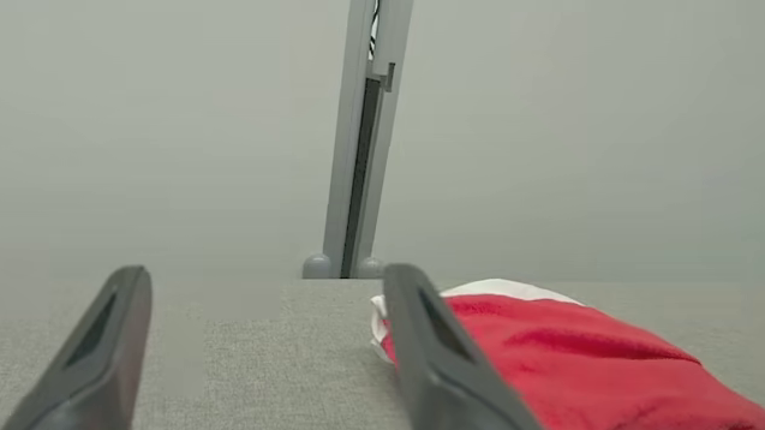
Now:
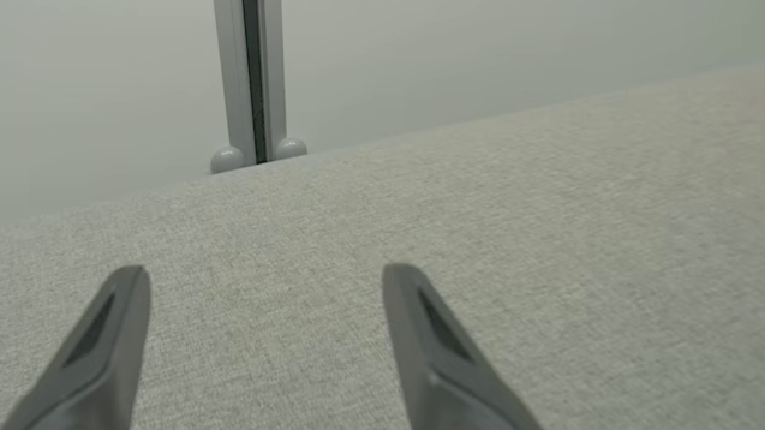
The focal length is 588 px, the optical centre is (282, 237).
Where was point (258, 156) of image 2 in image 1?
[343, 269]
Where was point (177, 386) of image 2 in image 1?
[264, 410]
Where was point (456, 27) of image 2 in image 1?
[534, 196]
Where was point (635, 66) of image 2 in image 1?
[699, 260]
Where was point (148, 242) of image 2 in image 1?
[257, 317]
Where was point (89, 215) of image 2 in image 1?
[218, 289]
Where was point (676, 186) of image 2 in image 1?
hidden
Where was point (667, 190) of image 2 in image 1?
hidden
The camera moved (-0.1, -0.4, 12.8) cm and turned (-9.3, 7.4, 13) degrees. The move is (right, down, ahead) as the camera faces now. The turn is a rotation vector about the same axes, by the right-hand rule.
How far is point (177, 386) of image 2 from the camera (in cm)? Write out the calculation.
In image 1: (264, 410)
Lens distortion: small
Corrected for the turn = (264, 410) rotated by (9.3, -7.4, -13) degrees = (218, 320)
Parallax in y = 320 - 386 = -66 px
Pixels from centre = 320 - 237 = 83 px
Depth = (focal length * move down - pixels from centre * move ahead) / parallax = (588 * (-0.4) - 83 * 12.8) / (-66) = (-235.2 - 1062.4) / (-66) = -1297.6 / (-66) = 19.7 cm
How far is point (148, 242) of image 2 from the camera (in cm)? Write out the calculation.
In image 1: (257, 317)
Lens distortion: small
Corrected for the turn = (257, 317) rotated by (9.3, -7.4, -13) degrees = (189, 234)
Parallax in x = 189 - 148 = 41 px
Pixels from centre = 189 - 282 = -93 px
Depth = (focal length * move right - pixels from centre * move ahead) / parallax = (588 * (-0.1) - (-93) * 12.8) / 41 = (-58.8 - (-1190.4)) / 41 = 1131.6 / 41 = 27.6 cm
